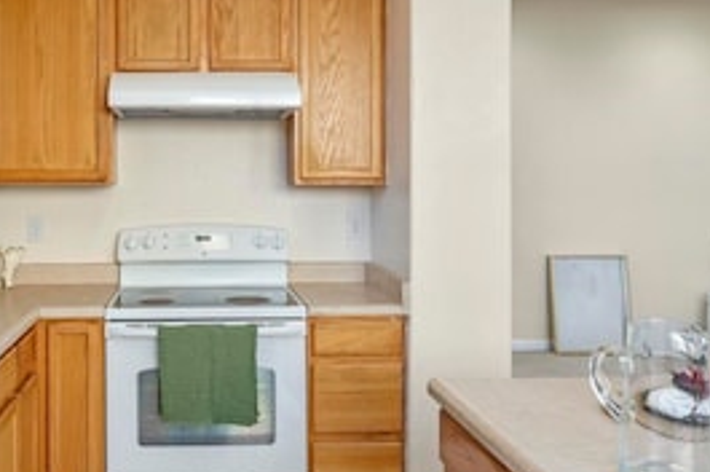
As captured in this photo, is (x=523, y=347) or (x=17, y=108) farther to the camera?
(x=523, y=347)

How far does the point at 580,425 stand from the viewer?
1.58 meters

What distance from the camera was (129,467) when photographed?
2.78 m

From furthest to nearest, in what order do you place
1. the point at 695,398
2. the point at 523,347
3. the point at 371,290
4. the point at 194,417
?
the point at 523,347
the point at 371,290
the point at 194,417
the point at 695,398

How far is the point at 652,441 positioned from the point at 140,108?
2230 millimetres

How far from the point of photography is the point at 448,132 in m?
2.91

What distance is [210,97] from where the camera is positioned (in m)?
2.92

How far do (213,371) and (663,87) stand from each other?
4.73m

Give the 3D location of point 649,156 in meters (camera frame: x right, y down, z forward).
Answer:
(2.13, -0.62, 6.23)

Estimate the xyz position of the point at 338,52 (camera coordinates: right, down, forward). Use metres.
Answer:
(-0.08, -0.77, 3.15)

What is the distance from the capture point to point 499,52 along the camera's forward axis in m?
2.93

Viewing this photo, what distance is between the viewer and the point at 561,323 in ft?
19.8

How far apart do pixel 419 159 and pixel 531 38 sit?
3499 millimetres

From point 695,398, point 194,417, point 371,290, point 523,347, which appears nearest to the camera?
point 695,398

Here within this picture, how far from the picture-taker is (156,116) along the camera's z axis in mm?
3218

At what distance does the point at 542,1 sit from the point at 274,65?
3.54 meters

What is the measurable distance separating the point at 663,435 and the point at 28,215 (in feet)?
9.20

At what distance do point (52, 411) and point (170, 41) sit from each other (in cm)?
153

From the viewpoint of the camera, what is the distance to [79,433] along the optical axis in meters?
2.76

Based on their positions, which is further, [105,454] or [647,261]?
[647,261]

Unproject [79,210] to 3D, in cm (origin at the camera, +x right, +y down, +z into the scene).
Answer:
(-127, -12, 331)

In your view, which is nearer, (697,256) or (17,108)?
(17,108)

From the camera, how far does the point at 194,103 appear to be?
2.91 m
